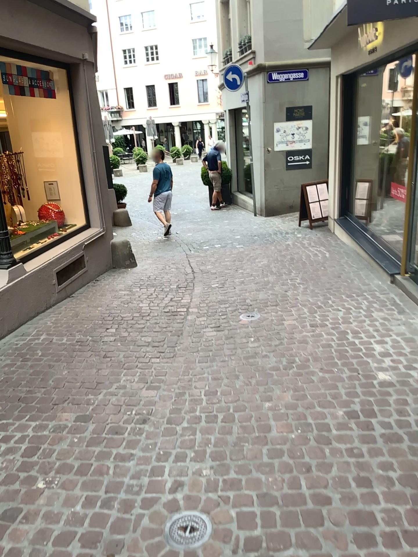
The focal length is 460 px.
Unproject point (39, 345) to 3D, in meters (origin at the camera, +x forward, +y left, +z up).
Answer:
(4.03, 1.47, -0.64)

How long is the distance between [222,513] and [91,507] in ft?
2.00

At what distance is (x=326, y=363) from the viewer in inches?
134

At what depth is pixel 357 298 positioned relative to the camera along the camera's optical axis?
472 cm

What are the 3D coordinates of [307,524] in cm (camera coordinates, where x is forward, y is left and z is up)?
(195, -42, -106)

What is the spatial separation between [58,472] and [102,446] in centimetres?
28

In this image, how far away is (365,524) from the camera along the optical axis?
193 cm

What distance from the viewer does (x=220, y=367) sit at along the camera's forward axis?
3498 millimetres

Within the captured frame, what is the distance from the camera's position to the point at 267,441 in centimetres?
253

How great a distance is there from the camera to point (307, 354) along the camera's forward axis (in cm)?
358

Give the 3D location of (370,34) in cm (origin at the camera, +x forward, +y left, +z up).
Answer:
(310, -108, 159)

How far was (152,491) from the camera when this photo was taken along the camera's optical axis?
2221 millimetres

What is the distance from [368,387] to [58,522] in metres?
1.99

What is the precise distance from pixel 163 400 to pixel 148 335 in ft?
4.02

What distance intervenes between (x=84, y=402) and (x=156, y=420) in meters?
0.55

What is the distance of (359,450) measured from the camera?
2396 mm

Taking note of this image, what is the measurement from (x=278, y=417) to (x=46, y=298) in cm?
304

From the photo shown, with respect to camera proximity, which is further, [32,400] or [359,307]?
[359,307]

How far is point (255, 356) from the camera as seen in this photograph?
364cm
